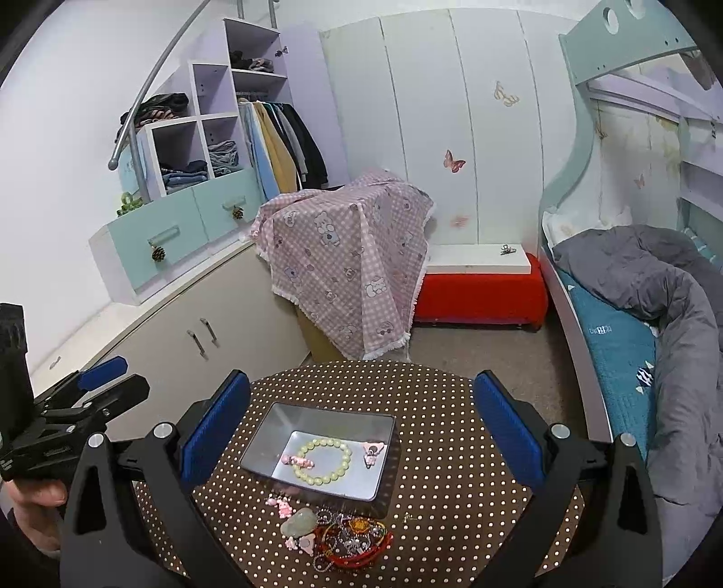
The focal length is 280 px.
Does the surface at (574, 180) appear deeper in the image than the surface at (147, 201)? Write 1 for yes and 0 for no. 1
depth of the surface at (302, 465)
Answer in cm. 27.4 centimeters.
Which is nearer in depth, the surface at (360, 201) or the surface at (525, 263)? The surface at (360, 201).
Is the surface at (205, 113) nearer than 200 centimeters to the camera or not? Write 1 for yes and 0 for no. 1
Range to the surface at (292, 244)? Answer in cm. 108.4 centimeters.
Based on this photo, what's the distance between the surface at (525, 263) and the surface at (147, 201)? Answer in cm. 164.1 centimeters.
